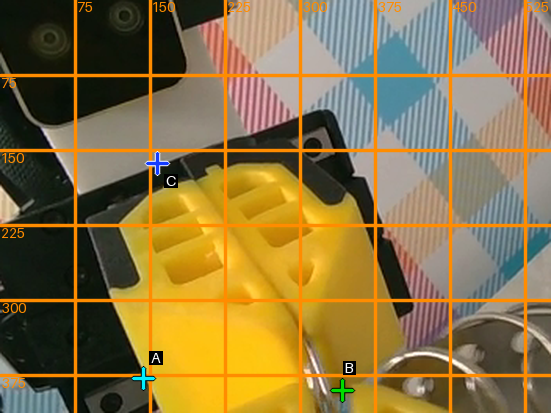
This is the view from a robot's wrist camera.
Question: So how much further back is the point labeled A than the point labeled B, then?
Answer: Estimated 83 mm.

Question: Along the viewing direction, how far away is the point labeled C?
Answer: 179 mm, roughly.

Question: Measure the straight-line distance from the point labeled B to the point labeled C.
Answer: My estimate is 103 mm.

